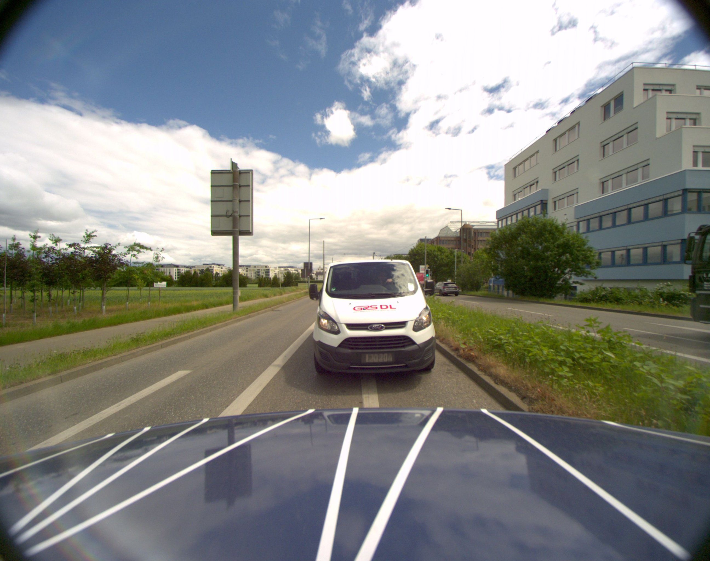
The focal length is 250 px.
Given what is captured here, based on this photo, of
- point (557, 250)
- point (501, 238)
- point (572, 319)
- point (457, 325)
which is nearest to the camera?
point (457, 325)

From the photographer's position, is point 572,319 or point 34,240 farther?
point 34,240

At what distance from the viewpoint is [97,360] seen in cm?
515

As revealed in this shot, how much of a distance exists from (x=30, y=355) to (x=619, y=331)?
18.3 metres

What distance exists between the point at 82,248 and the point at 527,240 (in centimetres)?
3005

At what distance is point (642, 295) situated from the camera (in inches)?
606

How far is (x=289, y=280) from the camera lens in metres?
69.9

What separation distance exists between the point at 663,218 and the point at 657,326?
19.0 m

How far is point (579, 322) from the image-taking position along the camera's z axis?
30.5 feet

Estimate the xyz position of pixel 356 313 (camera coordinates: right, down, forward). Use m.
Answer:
(0.01, 0.45, 3.70)

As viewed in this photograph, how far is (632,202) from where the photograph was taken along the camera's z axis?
70.7 ft

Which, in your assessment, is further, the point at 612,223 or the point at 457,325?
the point at 612,223

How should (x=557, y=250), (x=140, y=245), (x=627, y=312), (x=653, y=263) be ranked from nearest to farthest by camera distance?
(x=627, y=312) < (x=557, y=250) < (x=140, y=245) < (x=653, y=263)

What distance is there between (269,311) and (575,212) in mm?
34237

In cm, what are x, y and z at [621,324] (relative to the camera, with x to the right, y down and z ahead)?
(942, 145, 886)

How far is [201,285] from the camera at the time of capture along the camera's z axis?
70594 millimetres

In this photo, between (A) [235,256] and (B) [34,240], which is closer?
(A) [235,256]

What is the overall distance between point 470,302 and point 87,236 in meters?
29.5

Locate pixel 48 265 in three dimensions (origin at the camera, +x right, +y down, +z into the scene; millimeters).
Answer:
(-20618, -1209, 16673)

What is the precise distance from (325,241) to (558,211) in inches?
1672

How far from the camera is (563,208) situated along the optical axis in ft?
97.6

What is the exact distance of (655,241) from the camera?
782 inches

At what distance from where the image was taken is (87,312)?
19.6 metres
